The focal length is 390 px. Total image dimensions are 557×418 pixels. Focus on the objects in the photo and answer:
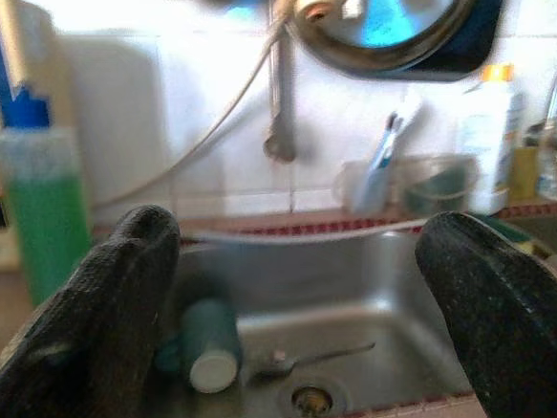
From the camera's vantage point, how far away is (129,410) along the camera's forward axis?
0.244 feet

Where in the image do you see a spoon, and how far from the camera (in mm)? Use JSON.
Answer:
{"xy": [311, 359], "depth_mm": 539}

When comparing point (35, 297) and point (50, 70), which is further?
point (50, 70)

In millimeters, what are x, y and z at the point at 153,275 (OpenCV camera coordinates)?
(-27, 14, 84)

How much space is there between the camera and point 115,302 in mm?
65

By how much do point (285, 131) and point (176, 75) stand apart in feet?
0.572

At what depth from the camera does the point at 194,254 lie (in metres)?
0.531

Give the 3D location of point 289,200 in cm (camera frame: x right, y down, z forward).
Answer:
(1.9, -1.5, 63.6)

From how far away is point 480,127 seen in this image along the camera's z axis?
0.579 meters

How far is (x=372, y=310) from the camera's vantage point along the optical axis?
1.991ft

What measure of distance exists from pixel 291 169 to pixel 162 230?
21.01 inches

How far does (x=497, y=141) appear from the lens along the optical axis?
56.9cm

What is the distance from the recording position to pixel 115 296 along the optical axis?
0.065 meters

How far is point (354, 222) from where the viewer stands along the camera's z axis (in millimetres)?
594

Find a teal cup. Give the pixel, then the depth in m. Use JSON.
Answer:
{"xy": [206, 341], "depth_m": 0.469}

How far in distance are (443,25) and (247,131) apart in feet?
1.013

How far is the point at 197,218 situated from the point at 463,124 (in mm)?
441

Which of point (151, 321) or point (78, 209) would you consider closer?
point (151, 321)

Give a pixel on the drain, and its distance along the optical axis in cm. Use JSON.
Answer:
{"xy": [310, 400], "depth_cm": 47.8}
